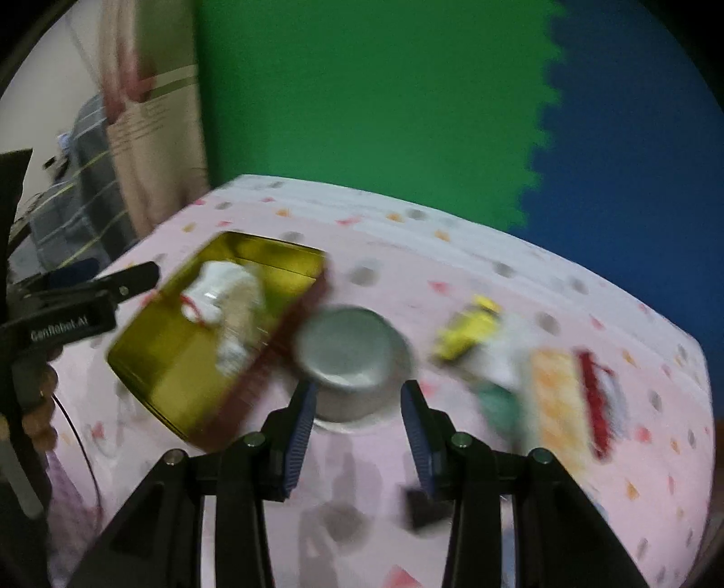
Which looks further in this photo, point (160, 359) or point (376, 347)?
point (160, 359)

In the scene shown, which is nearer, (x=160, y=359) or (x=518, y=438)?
(x=518, y=438)

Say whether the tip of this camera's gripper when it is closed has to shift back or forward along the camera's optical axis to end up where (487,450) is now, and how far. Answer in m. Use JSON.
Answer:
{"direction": "back", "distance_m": 0.060}

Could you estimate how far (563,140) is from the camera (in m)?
0.268

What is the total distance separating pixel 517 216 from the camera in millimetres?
401

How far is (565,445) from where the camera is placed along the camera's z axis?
141 millimetres

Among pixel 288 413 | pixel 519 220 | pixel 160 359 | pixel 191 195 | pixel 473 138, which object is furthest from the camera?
pixel 191 195

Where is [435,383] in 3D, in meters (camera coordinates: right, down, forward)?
(0.075, 0.068, 0.253)

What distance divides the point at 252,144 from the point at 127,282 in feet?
1.983

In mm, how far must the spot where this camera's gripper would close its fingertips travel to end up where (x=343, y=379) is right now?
91

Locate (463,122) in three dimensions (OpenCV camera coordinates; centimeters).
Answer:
(16.7, -30.0, 34.0)

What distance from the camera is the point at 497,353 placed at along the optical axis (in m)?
0.208

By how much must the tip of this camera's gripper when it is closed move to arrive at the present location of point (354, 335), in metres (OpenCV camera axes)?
(-0.003, -0.017, 0.113)

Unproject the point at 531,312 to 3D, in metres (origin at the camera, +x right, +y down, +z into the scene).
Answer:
(0.224, 0.000, 0.307)

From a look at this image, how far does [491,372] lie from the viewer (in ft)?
0.700

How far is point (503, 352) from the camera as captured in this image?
208 millimetres

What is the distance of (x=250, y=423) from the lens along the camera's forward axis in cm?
23.1

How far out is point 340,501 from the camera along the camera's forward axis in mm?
185

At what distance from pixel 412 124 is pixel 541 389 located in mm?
430

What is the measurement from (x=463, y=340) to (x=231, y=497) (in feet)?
0.715

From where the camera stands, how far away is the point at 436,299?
1.065 feet

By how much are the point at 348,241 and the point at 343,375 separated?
0.239 meters

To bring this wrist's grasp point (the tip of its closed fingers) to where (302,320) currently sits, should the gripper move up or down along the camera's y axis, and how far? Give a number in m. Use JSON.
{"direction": "up", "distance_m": 0.029}

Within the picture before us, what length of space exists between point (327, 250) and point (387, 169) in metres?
0.213

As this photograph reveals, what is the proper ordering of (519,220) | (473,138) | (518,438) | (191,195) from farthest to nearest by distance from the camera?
(191,195) → (519,220) → (473,138) → (518,438)

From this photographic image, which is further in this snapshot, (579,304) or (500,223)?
(500,223)

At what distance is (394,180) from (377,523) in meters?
0.507
